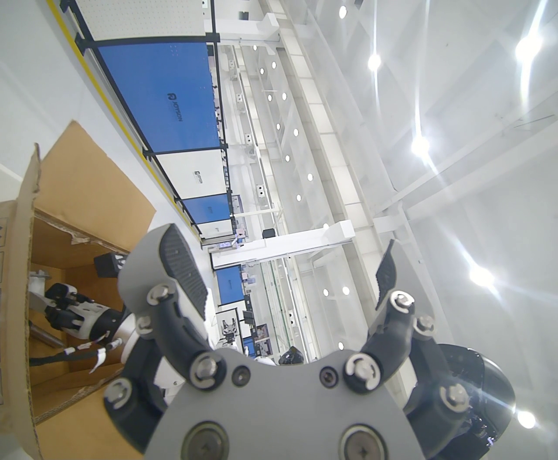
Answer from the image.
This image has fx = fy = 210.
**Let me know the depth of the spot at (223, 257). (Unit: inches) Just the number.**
235.9

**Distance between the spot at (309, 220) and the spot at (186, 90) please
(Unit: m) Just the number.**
5.717

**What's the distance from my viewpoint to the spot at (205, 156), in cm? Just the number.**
299.8

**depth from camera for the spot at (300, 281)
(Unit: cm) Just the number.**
752.9

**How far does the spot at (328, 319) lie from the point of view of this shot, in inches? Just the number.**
279.8

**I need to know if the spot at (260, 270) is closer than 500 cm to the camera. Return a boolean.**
false

